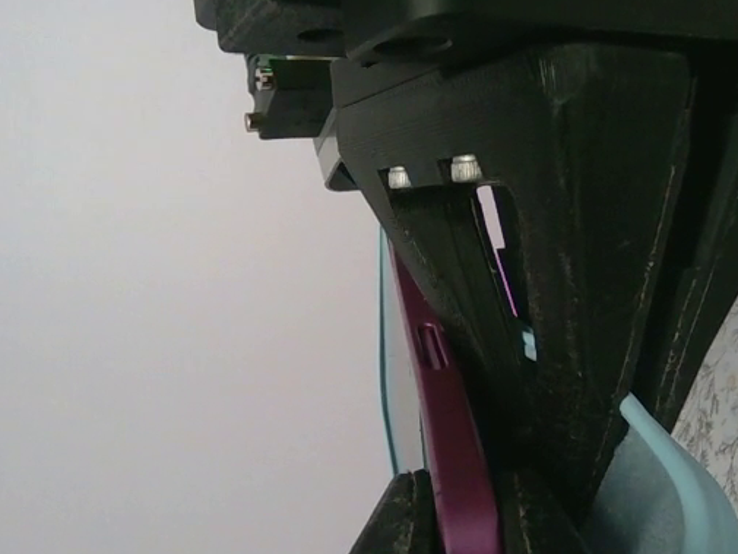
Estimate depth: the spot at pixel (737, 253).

8.9 cm

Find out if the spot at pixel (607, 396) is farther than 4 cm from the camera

yes

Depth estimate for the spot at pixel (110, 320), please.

49.0 cm

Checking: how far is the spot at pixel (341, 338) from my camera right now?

47.9 cm

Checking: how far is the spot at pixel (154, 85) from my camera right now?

45.8 cm

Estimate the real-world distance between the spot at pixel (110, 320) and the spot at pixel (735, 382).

44.7 cm

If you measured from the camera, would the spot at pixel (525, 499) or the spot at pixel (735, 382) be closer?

the spot at pixel (525, 499)

